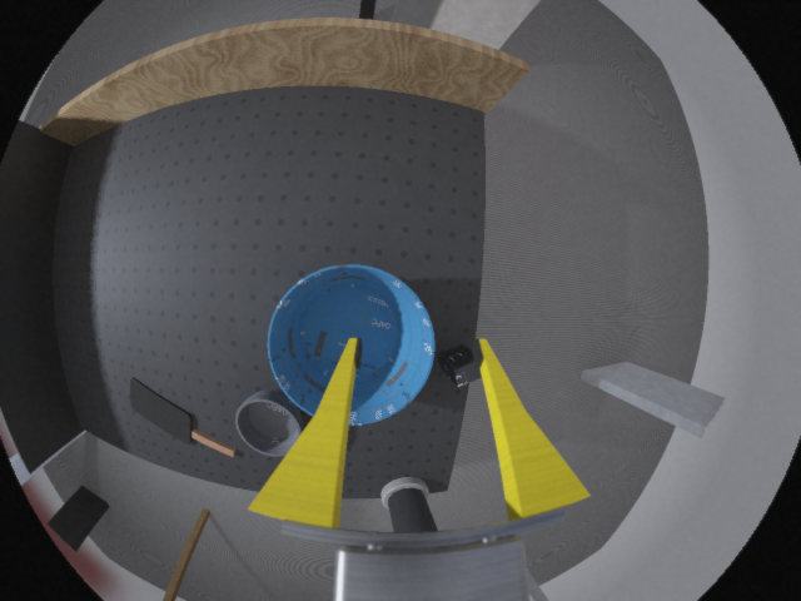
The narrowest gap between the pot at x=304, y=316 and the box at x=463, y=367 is 4.0 cm.
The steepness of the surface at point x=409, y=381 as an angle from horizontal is 76 degrees.
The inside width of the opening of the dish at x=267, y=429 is 9.4 cm.
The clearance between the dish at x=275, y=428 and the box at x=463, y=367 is 22.3 cm.
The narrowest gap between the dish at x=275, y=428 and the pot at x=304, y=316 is 5.1 cm.
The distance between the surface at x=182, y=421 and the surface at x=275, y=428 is 18.8 cm.
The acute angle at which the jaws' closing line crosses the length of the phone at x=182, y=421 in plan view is 22 degrees.
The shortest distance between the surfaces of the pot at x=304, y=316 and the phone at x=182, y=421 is 24.8 cm.
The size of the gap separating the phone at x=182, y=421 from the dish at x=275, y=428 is 11.7 cm.
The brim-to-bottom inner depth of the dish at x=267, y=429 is 3.7 cm.
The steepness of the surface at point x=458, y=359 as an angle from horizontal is 90 degrees.
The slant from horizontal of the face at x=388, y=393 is 73 degrees.
